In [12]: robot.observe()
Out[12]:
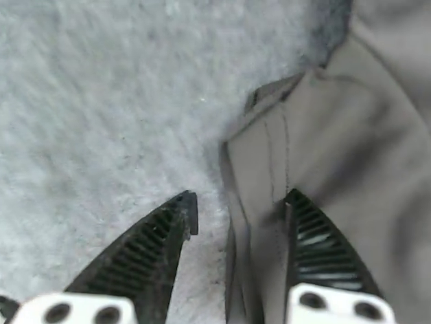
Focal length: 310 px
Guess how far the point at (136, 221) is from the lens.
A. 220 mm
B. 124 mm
B. 124 mm
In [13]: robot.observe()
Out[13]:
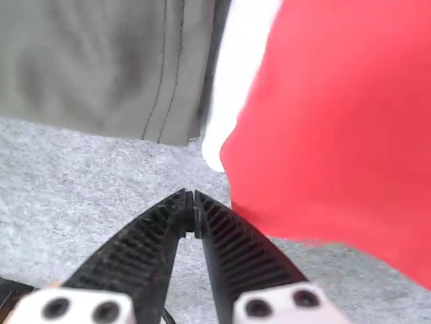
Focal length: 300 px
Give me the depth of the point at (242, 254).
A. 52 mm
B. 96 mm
B. 96 mm
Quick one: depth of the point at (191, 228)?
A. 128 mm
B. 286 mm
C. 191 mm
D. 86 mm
A. 128 mm
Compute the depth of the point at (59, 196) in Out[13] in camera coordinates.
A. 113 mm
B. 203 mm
B. 203 mm
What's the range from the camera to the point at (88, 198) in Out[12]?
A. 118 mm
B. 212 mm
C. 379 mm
A. 118 mm
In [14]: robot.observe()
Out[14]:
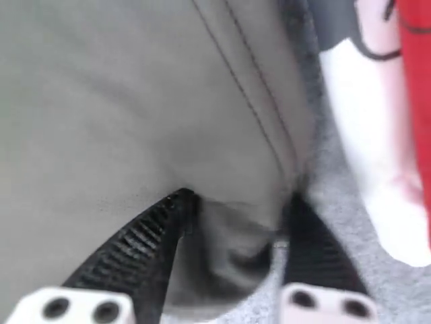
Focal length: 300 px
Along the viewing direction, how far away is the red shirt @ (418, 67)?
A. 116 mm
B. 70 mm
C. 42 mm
B. 70 mm
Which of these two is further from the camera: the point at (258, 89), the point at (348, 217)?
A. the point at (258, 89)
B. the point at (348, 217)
B. the point at (348, 217)
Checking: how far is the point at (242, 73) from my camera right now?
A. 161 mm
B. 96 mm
B. 96 mm
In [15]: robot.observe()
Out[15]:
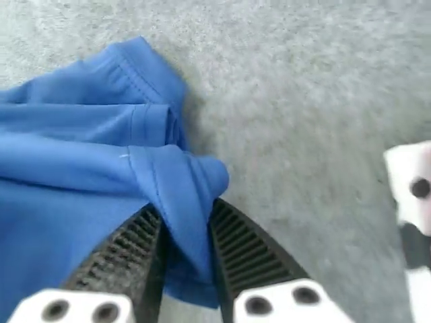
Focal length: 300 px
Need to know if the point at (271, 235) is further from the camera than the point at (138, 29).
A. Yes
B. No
B. No
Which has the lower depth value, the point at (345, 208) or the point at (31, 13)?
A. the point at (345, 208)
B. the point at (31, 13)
A. the point at (345, 208)
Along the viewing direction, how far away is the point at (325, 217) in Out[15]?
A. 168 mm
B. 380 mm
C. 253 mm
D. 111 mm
A. 168 mm
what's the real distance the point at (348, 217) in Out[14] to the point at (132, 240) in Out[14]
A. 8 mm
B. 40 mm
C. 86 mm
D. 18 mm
C. 86 mm
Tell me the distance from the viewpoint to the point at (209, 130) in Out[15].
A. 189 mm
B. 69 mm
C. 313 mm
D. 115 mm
A. 189 mm
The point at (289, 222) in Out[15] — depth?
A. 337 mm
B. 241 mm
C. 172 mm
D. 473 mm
C. 172 mm
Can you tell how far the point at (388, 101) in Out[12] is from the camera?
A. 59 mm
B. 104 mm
B. 104 mm
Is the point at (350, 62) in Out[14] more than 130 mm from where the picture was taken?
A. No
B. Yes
A. No
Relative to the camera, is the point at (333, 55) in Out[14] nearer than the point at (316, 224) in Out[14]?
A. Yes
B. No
A. Yes
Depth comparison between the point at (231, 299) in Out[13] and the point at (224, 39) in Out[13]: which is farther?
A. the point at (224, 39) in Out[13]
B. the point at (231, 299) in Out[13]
A. the point at (224, 39) in Out[13]
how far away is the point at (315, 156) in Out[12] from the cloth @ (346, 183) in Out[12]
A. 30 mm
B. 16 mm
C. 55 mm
B. 16 mm
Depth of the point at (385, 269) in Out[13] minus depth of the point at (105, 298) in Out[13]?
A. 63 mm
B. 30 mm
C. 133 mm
C. 133 mm
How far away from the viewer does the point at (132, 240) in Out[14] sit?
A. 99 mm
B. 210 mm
A. 99 mm
